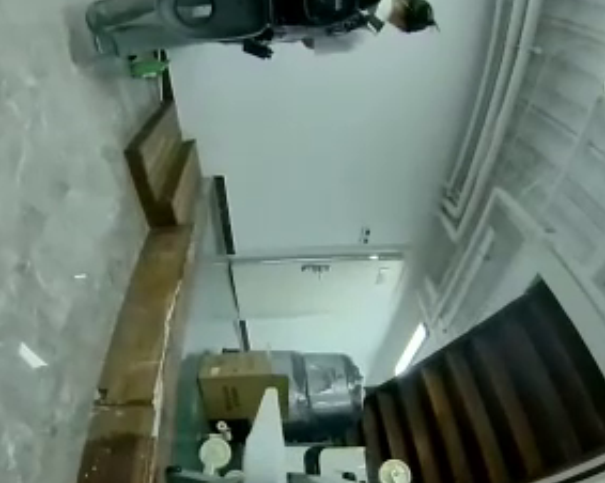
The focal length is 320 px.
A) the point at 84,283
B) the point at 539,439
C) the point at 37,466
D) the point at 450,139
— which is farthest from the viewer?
the point at 450,139

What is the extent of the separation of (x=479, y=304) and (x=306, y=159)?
6.987 feet

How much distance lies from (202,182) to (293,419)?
2.08 meters

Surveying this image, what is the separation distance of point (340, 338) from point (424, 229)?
2.08m

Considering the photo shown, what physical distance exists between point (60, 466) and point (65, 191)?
101.9 centimetres

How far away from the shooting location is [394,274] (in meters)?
4.03

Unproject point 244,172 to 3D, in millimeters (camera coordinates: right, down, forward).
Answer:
(-511, -638, 2949)

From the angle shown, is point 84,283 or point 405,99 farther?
point 405,99

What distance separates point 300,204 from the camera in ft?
10.65

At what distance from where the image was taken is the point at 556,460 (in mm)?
1579

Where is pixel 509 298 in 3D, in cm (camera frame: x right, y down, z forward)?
(176.6, 40.5, 251.6)

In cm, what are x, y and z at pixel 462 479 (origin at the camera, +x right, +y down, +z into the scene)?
(131.9, 176.8, 195.9)

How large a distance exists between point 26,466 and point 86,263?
81.8 cm

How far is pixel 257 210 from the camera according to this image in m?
3.22

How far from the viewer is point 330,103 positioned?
8.798 feet

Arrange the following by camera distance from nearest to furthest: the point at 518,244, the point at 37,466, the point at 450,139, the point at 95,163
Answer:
the point at 37,466
the point at 95,163
the point at 518,244
the point at 450,139

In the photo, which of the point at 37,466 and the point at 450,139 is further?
the point at 450,139

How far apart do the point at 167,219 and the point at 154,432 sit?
52.97 inches

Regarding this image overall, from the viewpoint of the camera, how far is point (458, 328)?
10.668 ft

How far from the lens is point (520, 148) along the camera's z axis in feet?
8.57

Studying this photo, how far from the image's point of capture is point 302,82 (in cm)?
255.0

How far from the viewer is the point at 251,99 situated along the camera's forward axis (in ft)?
8.41

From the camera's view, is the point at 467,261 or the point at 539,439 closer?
the point at 539,439
